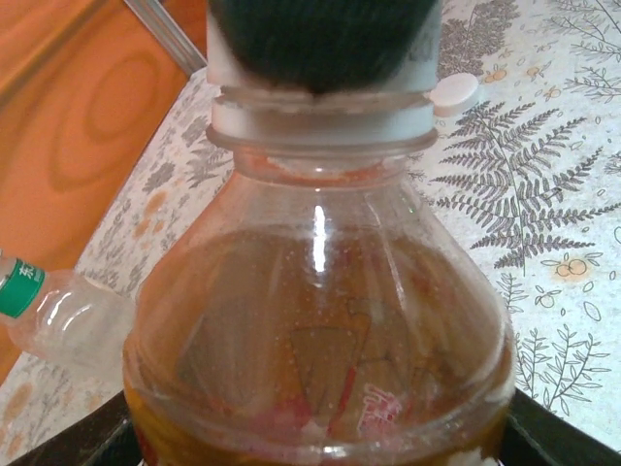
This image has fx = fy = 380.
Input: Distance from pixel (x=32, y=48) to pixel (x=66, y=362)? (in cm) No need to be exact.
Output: ~52 cm
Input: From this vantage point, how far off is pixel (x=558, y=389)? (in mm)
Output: ~169 mm
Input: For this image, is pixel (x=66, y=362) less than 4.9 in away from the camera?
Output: No
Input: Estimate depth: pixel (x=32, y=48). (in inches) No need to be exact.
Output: ~22 in
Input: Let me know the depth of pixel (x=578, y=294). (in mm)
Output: ~186 mm
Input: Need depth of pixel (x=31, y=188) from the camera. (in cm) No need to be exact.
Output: ~53 cm
